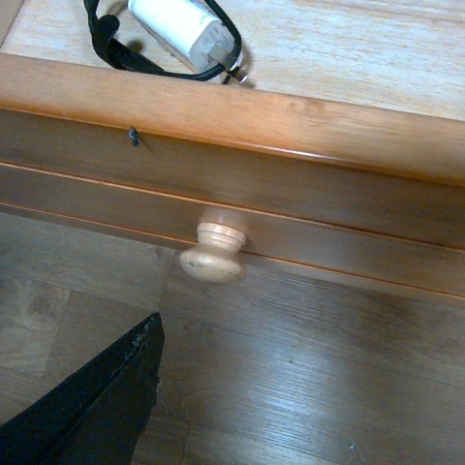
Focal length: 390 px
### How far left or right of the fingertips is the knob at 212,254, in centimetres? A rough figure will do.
3 centimetres to the left

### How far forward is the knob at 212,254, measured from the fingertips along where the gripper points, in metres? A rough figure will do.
Approximately 0.04 metres

